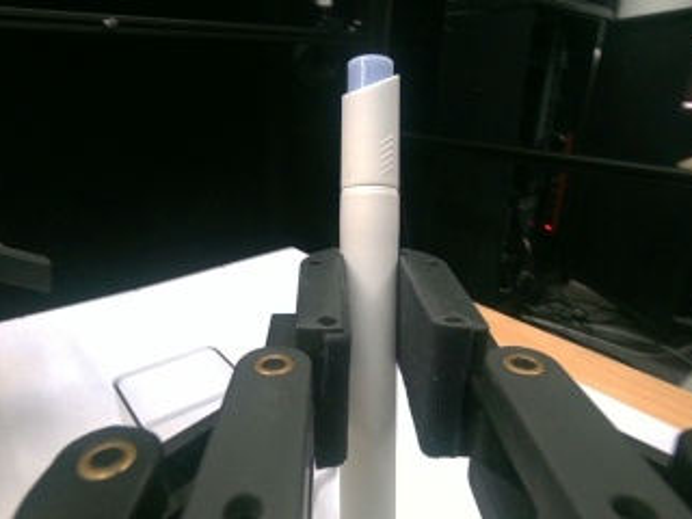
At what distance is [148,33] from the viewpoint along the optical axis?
104.1cm

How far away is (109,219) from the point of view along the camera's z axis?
112.5cm

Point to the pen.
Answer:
(368, 269)

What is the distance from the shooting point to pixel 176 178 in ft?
3.981

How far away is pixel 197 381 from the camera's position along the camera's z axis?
42.4cm

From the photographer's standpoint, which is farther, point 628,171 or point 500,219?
point 500,219

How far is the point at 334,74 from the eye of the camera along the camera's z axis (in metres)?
1.471

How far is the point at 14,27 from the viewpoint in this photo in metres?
0.887

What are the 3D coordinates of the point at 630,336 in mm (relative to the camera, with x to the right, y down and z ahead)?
(1130, 306, 1936)

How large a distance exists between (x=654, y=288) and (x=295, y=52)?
1.434m

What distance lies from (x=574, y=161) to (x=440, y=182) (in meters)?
0.717

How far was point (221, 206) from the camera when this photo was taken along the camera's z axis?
51.93 inches

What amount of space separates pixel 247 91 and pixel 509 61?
2.745 feet

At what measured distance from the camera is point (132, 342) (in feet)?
1.565

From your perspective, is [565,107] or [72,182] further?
[565,107]

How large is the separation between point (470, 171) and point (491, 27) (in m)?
0.481

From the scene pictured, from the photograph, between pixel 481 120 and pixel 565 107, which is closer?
pixel 481 120

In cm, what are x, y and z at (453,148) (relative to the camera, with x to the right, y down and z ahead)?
(30.0, -31.6, 135.0)
